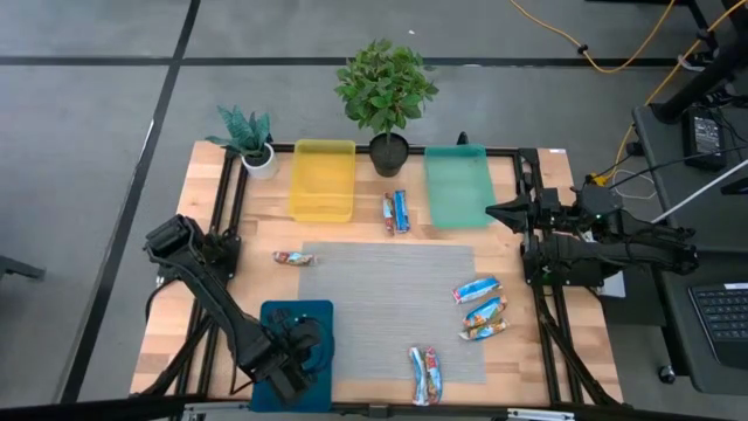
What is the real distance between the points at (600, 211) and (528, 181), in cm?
14.9
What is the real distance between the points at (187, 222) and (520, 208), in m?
0.662
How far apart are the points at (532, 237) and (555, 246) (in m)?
0.245
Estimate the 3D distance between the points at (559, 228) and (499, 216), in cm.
12.1
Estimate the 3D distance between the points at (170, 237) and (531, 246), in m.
0.668
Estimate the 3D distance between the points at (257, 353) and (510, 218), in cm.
54.4
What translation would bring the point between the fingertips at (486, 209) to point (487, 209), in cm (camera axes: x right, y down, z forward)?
0.1, 0.0, -0.6
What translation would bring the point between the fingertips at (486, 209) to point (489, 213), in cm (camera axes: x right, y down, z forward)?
0.4, 0.7, -0.4
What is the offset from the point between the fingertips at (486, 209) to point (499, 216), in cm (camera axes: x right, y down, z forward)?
2.4, 1.5, -0.8
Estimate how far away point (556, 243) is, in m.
0.922
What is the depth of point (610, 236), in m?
0.737
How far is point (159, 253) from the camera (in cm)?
65.7
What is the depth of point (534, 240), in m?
0.722
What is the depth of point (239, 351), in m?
0.628
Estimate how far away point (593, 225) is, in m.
0.774
